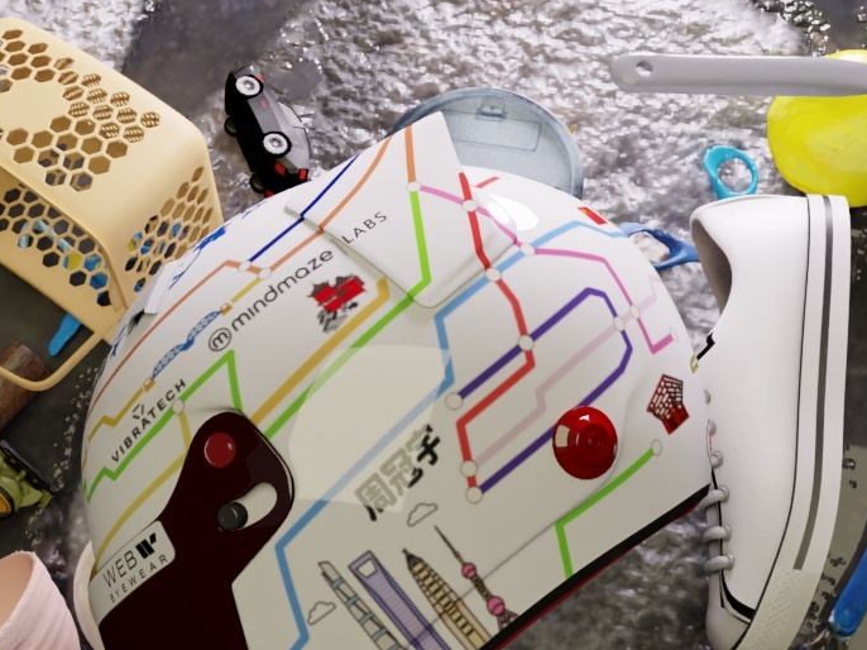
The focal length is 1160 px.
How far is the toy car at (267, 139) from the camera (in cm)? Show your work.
Edges: (236, 68), (292, 187)
Real size ≈ 8.0 cm
Size in the image = √((292 − 236)² + (187 − 68)²) = 132 px
Depth = focal length × real size ÷ size in the image = 1160 × 8.0 ÷ 132 = 70.3 cm
